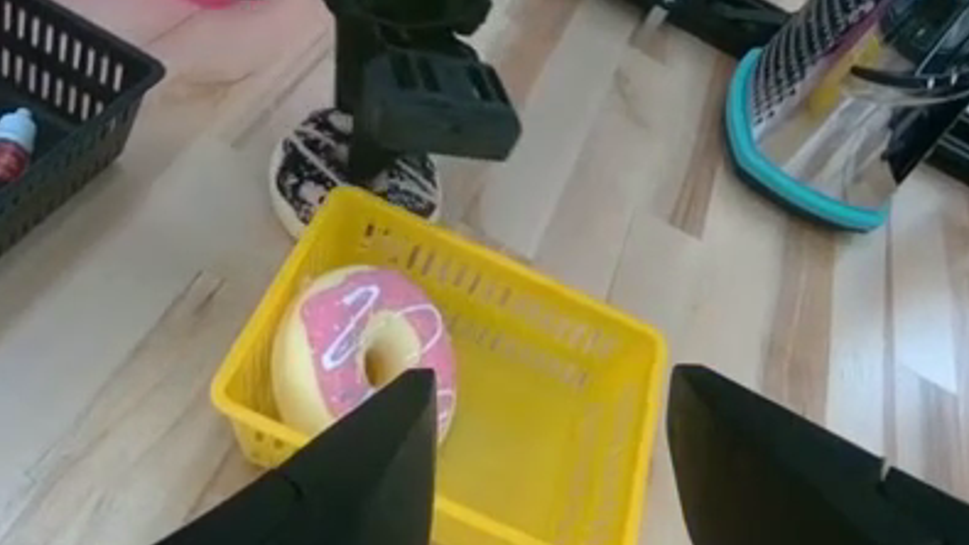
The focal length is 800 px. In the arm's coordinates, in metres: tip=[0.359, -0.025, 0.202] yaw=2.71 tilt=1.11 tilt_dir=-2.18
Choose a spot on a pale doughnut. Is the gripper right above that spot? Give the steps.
Pale doughnut: pixel (364, 330)
Where the gripper would land: below the picture
Offset right in the picture ≈ -0.007 m
Offset up in the picture ≈ 0.119 m
Picture right, in the arm's axes = (cos(yaw), sin(yaw)) = (cos(2.71), sin(2.71)) = (-0.908, 0.418)
Picture up, in the arm's axes = (-sin(yaw), cos(yaw)) = (-0.418, -0.908)
Move = offset right × picture right + offset up × picture up = -0.007 × (-0.908, 0.418) + 0.119 × (-0.418, -0.908) = (-0.043, -0.111) m
New position = tip + move = (0.359, -0.025) + (-0.043, -0.111) = (0.316, -0.136) m
Distance to move = √((-0.043)² + (-0.111)²) = 0.119 m
Lined up (within 0.02 m)? 0.119 ≥ 0.02, so no
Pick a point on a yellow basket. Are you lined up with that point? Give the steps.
Yellow basket: pixel (543, 465)
Where the gripper would land: below the picture
Offset right in the picture ≈ 0.087 m
Offset up in the picture ≈ 0.108 m
Picture right, in the arm's axes = (cos(yaw), sin(yaw)) = (cos(2.71), sin(2.71)) = (-0.908, 0.418)
Picture up, in the arm's axes = (-sin(yaw), cos(yaw)) = (-0.418, -0.908)
Move = offset right × picture right + offset up × picture up = 0.087 × (-0.908, 0.418) + 0.108 × (-0.418, -0.908) = (-0.124, -0.062) m
New position = tip + move = (0.359, -0.025) + (-0.124, -0.062) = (0.235, -0.087) m
Distance to move = √((-0.124)² + (-0.062)²) = 0.139 m
Lined up (within 0.02 m)? 0.139 ≥ 0.02, so no
